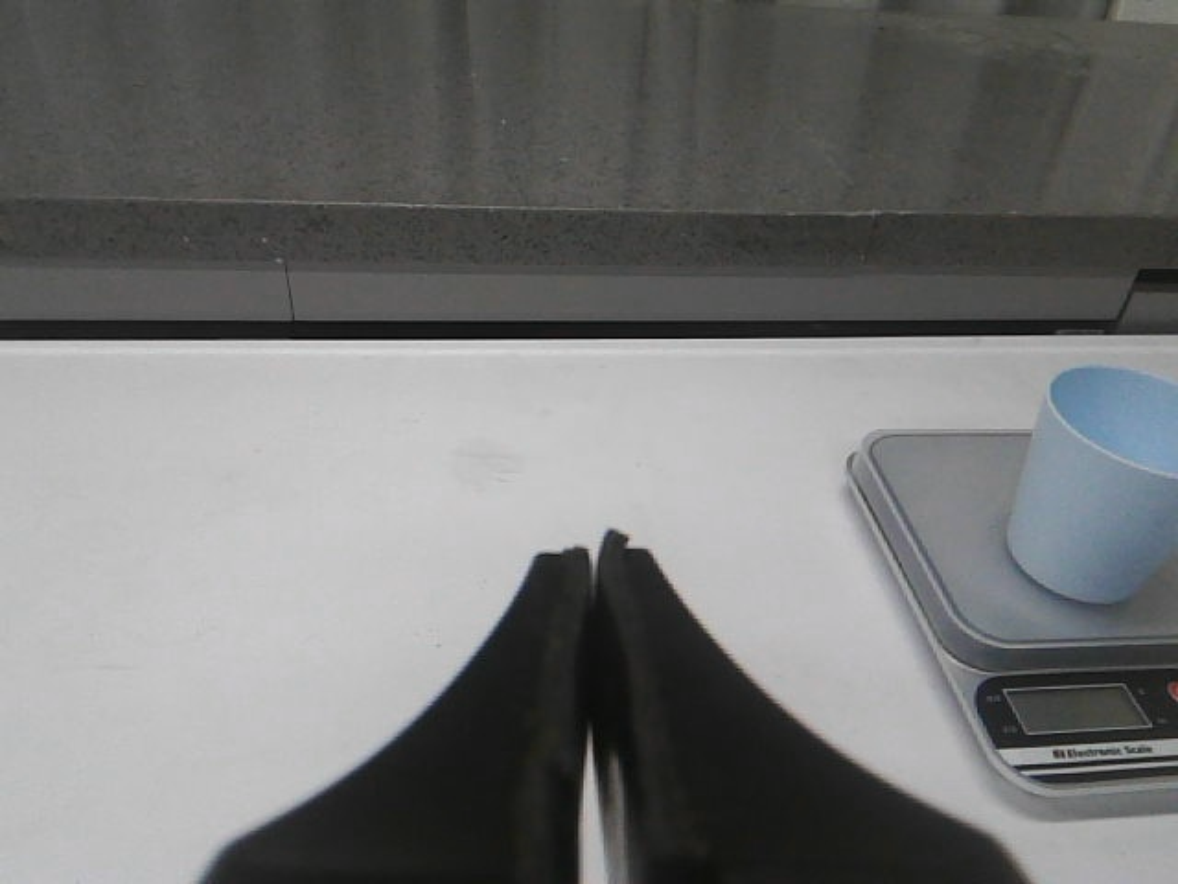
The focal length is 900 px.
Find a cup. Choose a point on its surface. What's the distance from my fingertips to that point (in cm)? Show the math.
Where the fingertips would meet: at (586, 663), depth ≈ 11.6 cm
Cup: at (1094, 516), depth ≈ 36.2 cm
Ahead = object depth - fingertip depth = 36.2 - 11.6 = 24.6 cm
Right of the fingertips ≈ 20.0 cm
Down from the fingertips ≈ 1.1 cm
Straight-line distance = √(ahead² + right² + down²) = √(24.6² + 20.0² + 1.1²) = 31.7 cm
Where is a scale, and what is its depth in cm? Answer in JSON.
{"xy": [1064, 686], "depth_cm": 37.7}
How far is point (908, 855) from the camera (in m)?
0.05
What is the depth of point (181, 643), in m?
0.38
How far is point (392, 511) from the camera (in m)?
0.45
